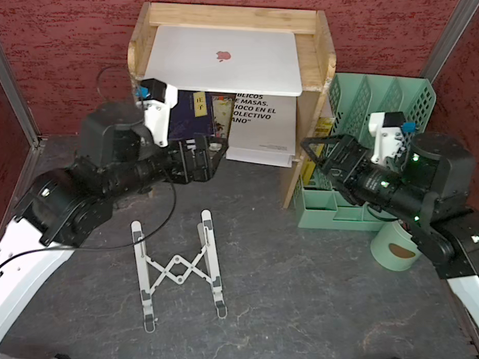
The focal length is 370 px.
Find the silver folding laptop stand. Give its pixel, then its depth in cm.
(178, 269), 88.0 cm
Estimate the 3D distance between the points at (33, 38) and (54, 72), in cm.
11.2
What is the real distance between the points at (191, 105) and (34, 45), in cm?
45.9
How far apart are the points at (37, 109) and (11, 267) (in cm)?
90.3
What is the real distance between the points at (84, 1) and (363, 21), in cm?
70.6
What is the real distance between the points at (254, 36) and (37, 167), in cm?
77.0
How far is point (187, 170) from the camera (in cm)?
50.9
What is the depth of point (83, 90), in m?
1.124
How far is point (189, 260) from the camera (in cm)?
88.8
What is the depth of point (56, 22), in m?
0.961
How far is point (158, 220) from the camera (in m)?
1.033
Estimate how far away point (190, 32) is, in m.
0.831
